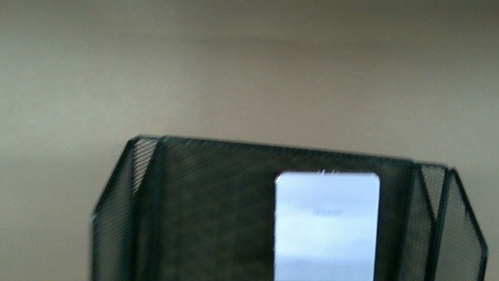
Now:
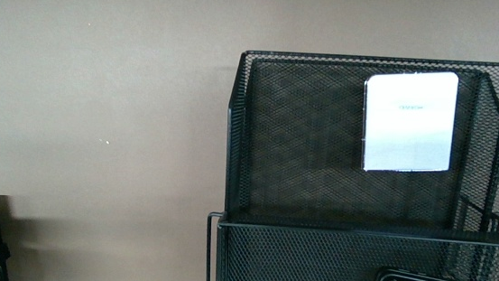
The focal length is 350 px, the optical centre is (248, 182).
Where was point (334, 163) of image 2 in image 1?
[253, 257]
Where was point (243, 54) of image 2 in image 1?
[131, 141]
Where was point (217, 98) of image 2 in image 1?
hidden
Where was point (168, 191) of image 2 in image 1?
out of view
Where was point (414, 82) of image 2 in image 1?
[330, 185]
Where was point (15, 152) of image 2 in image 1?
out of view
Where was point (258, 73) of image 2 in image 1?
[166, 153]
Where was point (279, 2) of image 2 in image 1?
[191, 75]
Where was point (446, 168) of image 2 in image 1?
out of view
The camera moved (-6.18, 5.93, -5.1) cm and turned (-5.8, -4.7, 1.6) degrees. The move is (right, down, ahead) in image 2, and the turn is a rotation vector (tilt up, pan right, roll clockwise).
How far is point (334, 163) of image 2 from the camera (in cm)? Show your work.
Match in image 1: (253, 257)
Lens distortion: small
Without the rotation = (253, 257) rotated by (5.8, 4.7, -1.6) degrees = (283, 220)
Disparity in y = 220 - 163 = 57 px
Pixels from centre = 220 - 182 = 38 px
Depth = (focal length * move down - pixels from centre * move ahead) / disparity = (350 * 5.93 - 38 * (-5.1)) / 57 = (2075.5 - (-193.8)) / 57 = 2269.3 / 57 = 39.8 cm
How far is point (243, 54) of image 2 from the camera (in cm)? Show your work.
Match in image 1: (131, 141)
Lens distortion: small
Without the rotation = (131, 141) rotated by (5.8, 4.7, -1.6) degrees = (159, 109)
Disparity in x = 159 - 243 = -84 px
Pixels from centre = 159 - 248 = -89 px
Depth = (focal length * move right - pixels from centre * move ahead) / disparity = (350 * (-6.18) - (-89) * (-5.1)) / (-84) = (-2163 - 453.9) / (-84) = -2616.9 / (-84) = 31.2 cm
